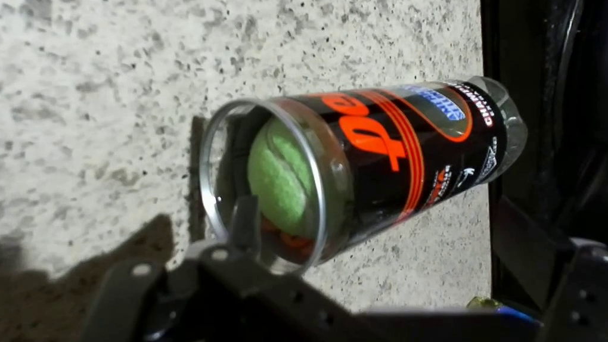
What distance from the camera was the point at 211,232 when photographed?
221 millimetres

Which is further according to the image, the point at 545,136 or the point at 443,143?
the point at 545,136

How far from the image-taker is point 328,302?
91mm

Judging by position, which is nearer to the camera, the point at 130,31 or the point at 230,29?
the point at 130,31

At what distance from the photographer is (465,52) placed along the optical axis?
0.376 metres

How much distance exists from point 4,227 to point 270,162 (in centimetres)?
10.0

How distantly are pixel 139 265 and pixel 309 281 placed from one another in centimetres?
20.2

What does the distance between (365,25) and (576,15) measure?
0.280 m

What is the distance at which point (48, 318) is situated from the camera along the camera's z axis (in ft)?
0.562

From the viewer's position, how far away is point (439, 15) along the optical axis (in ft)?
1.084

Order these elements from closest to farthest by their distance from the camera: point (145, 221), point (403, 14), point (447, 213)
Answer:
point (145, 221) < point (403, 14) < point (447, 213)

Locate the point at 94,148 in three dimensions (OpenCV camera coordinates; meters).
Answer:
(-0.081, -0.009, 0.168)

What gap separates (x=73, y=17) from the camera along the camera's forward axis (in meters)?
0.152

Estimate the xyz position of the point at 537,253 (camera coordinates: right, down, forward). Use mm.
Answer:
(70, 25, 134)

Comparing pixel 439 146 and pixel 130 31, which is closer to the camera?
pixel 130 31

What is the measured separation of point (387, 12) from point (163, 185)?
182 millimetres

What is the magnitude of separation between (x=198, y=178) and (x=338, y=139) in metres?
0.073

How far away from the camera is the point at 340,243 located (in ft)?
0.596

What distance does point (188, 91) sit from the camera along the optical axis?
192mm

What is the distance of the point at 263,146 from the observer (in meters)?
0.187

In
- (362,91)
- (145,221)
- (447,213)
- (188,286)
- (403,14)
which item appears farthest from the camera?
(447,213)

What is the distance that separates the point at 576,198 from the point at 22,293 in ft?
2.098

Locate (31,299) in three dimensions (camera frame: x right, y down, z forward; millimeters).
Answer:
(-103, 49, 165)
